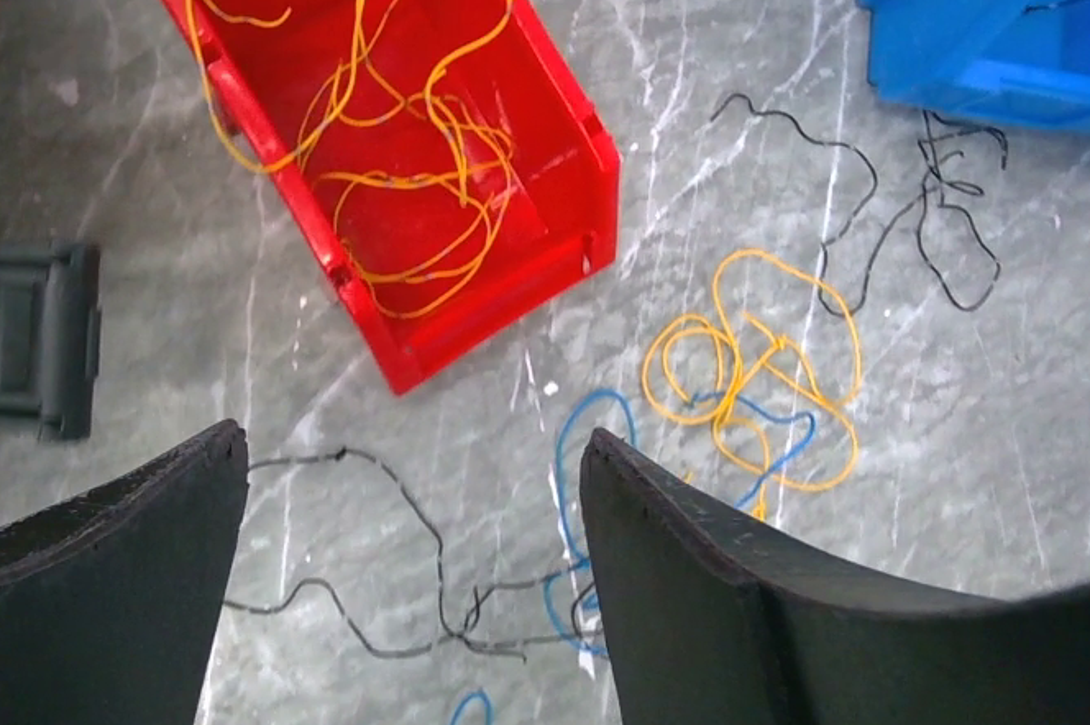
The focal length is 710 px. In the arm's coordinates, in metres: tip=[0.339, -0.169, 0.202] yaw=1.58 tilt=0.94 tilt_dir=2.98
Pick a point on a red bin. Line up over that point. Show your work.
Red bin: pixel (268, 64)
Where the gripper would land: (342, 406)
Gap right in the picture: about -0.037 m
Gap up in the picture: about 0.154 m
Picture right, in the arm's axes = (cos(yaw), sin(yaw)) = (cos(1.58), sin(1.58)) = (-0.009, 1.000)
Picture up, in the arm's axes = (-sin(yaw), cos(yaw)) = (-1.000, -0.009)
Move = gap right * picture right + gap up * picture up = -0.037 * (-0.009, 1.000) + 0.154 * (-1.000, -0.009) = (-0.154, -0.038) m
Target = tip + move = (0.339, -0.169) + (-0.154, -0.038) = (0.185, -0.207) m
Length of the move = sqrt((-0.154)^2 + (-0.038)^2) = 0.159 m
Lined up before the move (within 0.02 m)? 0.159 >= 0.02, so no
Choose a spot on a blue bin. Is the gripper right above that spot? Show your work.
Blue bin: pixel (954, 61)
Where the gripper would land: (342, 406)
Gap right in the picture: about 0.273 m
Gap up in the picture: about 0.162 m
Picture right, in the arm's axes = (cos(yaw), sin(yaw)) = (cos(1.58), sin(1.58)) = (-0.009, 1.000)
Picture up, in the arm's axes = (-sin(yaw), cos(yaw)) = (-1.000, -0.009)
Move = gap right * picture right + gap up * picture up = 0.273 * (-0.009, 1.000) + 0.162 * (-1.000, -0.009) = (-0.164, 0.272) m
Target = tip + move = (0.339, -0.169) + (-0.164, 0.272) = (0.175, 0.103) m
Length of the move = sqrt((-0.164)^2 + 0.272^2) = 0.318 m
Lined up (within 0.02 m)? 0.318 >= 0.02, so no
